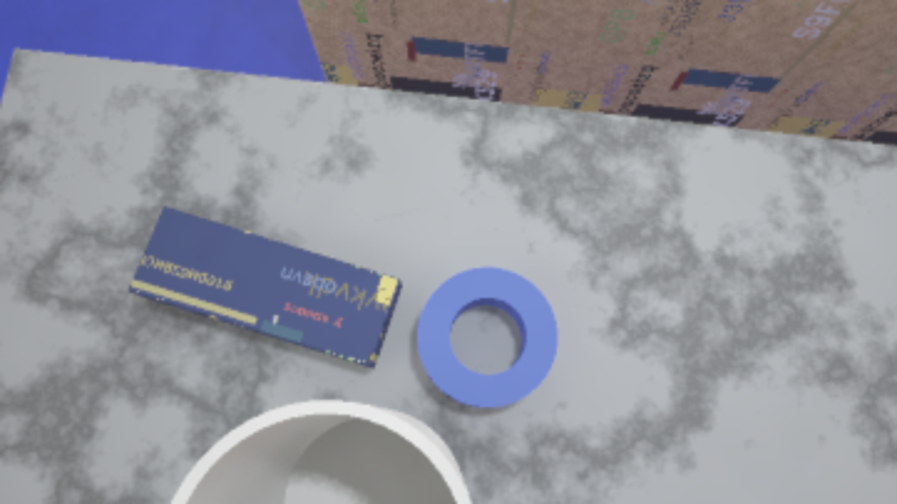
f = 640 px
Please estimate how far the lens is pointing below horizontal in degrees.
76
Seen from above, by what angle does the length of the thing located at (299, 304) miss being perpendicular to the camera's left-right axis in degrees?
73
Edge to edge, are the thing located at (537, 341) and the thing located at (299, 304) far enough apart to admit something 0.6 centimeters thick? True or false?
True
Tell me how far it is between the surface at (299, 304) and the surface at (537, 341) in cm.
10.0
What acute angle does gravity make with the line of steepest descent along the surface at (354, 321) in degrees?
90
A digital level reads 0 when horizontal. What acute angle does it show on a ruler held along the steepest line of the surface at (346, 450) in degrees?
0
